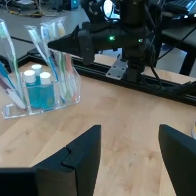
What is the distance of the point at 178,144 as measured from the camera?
0.253ft

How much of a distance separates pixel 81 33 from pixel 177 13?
0.635m

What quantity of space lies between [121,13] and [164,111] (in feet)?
0.900

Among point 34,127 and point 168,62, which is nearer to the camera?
point 34,127

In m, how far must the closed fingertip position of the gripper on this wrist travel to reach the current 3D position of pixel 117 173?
0.246

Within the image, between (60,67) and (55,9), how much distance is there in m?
4.845

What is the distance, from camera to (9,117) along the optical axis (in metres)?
0.419

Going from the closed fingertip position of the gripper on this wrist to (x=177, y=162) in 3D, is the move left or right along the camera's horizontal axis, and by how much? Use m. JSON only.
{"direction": "right", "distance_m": 0.017}

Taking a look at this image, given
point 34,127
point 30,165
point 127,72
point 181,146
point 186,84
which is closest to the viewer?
point 181,146

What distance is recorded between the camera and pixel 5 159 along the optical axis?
0.338 m

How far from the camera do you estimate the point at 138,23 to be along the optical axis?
0.341m

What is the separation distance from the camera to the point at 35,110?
1.423ft

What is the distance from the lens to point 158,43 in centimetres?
82.9

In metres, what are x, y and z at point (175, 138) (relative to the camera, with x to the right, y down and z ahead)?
(0.037, 0.019, 0.081)

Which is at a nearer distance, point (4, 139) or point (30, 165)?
point (30, 165)

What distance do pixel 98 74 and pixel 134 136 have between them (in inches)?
9.72

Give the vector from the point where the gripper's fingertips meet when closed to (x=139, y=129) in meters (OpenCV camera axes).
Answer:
(0.079, 0.054, 0.304)

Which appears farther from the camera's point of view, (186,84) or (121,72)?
(121,72)

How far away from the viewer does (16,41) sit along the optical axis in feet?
9.688

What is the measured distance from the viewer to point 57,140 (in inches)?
14.82

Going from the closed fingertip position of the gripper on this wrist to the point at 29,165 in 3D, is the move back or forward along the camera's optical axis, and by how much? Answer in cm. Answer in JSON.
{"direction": "forward", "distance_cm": 22.1}

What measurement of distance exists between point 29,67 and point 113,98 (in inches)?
12.16

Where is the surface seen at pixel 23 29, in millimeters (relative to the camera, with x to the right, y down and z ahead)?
(-1377, -1264, 3384)

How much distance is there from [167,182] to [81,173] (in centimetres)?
30.8

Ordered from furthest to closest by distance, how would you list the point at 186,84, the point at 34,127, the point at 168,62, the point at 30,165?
the point at 168,62, the point at 186,84, the point at 34,127, the point at 30,165

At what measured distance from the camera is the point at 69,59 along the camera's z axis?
1.421 ft

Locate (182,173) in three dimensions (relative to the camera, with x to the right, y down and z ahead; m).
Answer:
(0.037, 0.033, 0.074)
